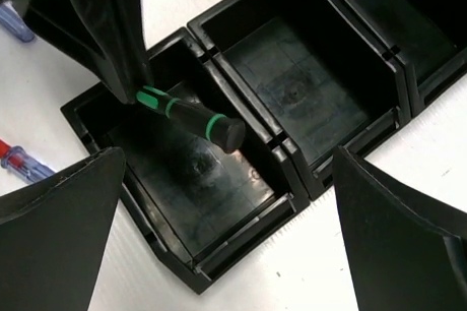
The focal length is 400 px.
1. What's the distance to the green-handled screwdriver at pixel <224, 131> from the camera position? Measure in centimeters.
20.7 centimeters
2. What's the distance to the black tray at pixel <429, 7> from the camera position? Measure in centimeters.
41.6 centimeters
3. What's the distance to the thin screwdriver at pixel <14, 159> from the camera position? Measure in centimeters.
35.6 centimeters
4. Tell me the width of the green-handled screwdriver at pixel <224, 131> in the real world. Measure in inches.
0.6 inches
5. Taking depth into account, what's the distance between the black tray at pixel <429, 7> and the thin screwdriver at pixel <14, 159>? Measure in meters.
0.435 meters
